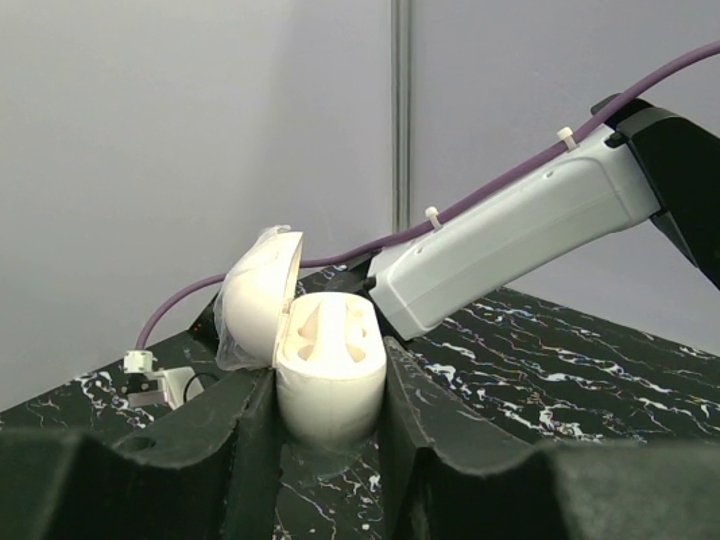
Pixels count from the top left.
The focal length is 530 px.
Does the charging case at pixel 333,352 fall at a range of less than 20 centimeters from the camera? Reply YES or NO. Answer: YES
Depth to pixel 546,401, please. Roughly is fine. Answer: 63 centimeters
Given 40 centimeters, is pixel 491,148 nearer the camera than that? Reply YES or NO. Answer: NO
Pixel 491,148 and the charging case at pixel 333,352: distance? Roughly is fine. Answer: 86 centimeters
